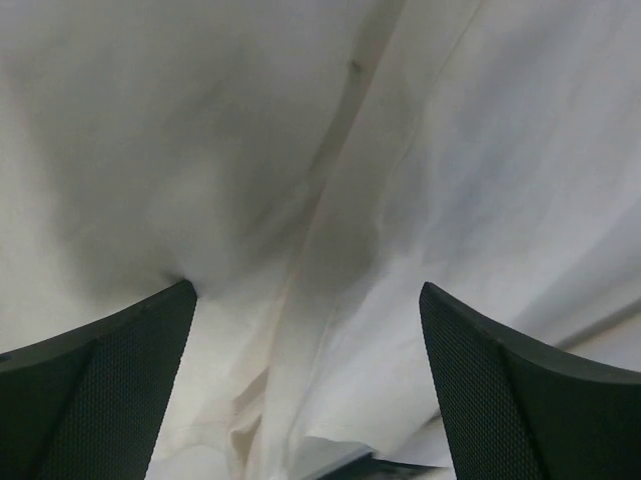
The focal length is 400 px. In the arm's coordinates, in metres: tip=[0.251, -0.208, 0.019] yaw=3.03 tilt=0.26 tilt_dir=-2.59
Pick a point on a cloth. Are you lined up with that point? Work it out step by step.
Cloth: pixel (310, 159)
Going straight down, the gripper lands at: (300, 269)
Offset right in the image ≈ 0.005 m
Offset up in the image ≈ 0.049 m
Image right, in the arm's axes = (cos(yaw), sin(yaw)) = (cos(3.03), sin(3.03)) = (-0.994, 0.111)
Image up, in the arm's axes = (-sin(yaw), cos(yaw)) = (-0.111, -0.994)
Move = offset right × image right + offset up × image up = 0.005 × (-0.994, 0.111) + 0.049 × (-0.111, -0.994) = (-0.010, -0.048) m
Target = tip + move = (0.251, -0.208) + (-0.010, -0.048) = (0.241, -0.256) m
Distance to move = √((-0.010)² + (-0.048)²) = 0.049 m
Lined up (within 0.02 m)? 0.049 ≥ 0.02, so no
